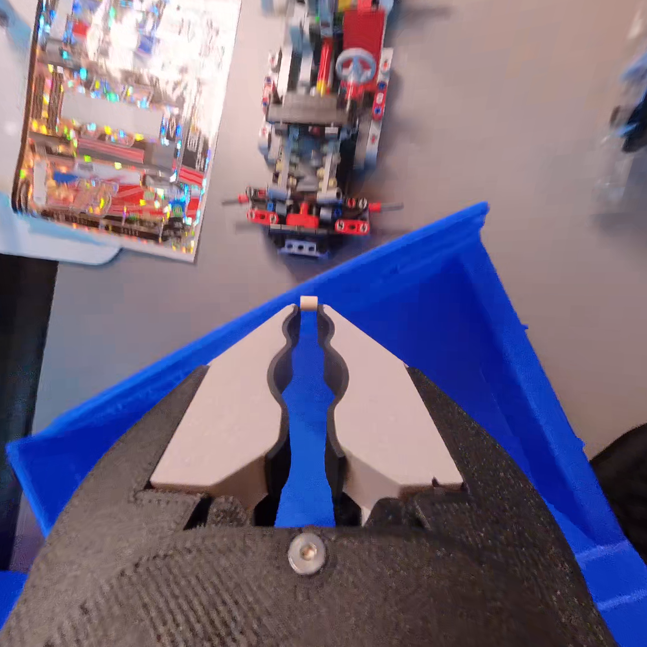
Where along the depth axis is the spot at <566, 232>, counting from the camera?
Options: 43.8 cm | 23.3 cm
23.3 cm

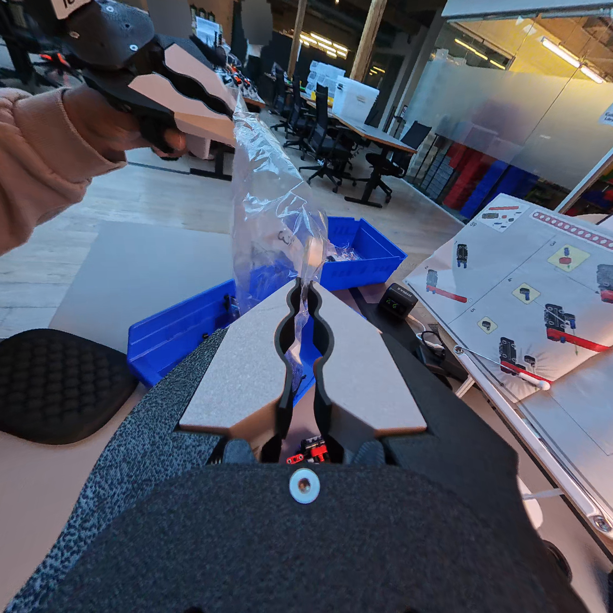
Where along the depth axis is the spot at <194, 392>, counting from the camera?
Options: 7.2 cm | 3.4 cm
7.2 cm

